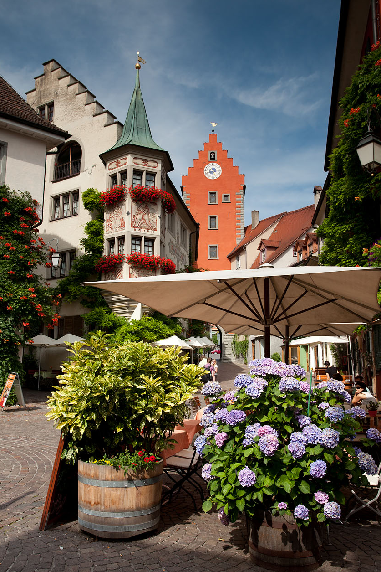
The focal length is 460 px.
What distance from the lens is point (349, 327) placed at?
953 cm

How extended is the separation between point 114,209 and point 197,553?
64.0 ft

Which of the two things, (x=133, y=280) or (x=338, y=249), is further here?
(x=338, y=249)

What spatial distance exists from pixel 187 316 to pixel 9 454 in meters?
4.04

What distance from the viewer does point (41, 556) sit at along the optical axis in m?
3.88

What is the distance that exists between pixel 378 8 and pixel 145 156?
1375 cm

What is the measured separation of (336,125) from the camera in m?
16.7

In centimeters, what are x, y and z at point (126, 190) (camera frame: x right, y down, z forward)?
(-300, -450, 2182)

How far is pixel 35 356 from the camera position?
23496 mm

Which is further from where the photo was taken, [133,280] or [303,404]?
[133,280]

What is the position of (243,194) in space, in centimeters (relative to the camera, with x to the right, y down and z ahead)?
(561, -960, 4875)

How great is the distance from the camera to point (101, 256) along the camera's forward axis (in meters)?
22.2

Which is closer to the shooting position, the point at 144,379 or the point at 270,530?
the point at 270,530

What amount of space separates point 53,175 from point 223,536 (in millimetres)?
24151

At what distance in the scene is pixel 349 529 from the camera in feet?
15.1

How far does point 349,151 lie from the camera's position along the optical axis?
1115 centimetres

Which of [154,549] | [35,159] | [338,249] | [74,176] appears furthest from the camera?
[74,176]

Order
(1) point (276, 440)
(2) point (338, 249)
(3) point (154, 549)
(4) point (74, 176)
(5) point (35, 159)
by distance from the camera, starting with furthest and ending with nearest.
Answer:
(4) point (74, 176)
(5) point (35, 159)
(2) point (338, 249)
(3) point (154, 549)
(1) point (276, 440)

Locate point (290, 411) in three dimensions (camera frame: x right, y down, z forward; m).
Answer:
(0.79, 0.99, 3.69)

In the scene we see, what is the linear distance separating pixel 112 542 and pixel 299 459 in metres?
1.99

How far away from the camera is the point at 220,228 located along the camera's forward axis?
48.7 meters

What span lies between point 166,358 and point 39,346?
18.4 m

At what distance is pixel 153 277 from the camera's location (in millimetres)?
4983
